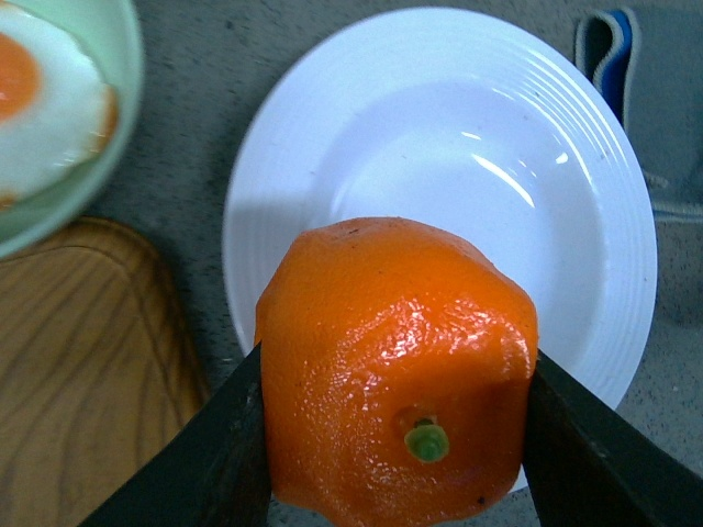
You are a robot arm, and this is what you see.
<question>Compare the depth of pixel 311,288 and pixel 249,259; which is closer to the camera?</question>
<answer>pixel 311,288</answer>
<question>Say the depth of pixel 281,419. Give it in mm. No need to be exact. Leave out the unit.</question>
<answer>77</answer>
<question>For the log: distance between pixel 69,99 and pixel 311,288 (mm)? No need to be exact. Leave out the unit.</question>
<answer>137</answer>
<question>Determine whether pixel 34,147 is located at a distance greater than 300 mm from the camera.</question>
<answer>No.</answer>
<question>Of pixel 695,449 and pixel 537,470, which has the smaller depth?</question>
<answer>pixel 537,470</answer>
<question>More than 300 mm between the camera and pixel 69,99?</question>
<answer>No.</answer>
<question>Between pixel 537,470 and pixel 695,449, how far is it (mm)? No need to be exact. Leave out the unit.</question>
<answer>268</answer>
<question>What's the spatial distance between pixel 281,419 and pixel 34,147 (mm)? No need to be exact. Leave out the unit.</question>
<answer>139</answer>
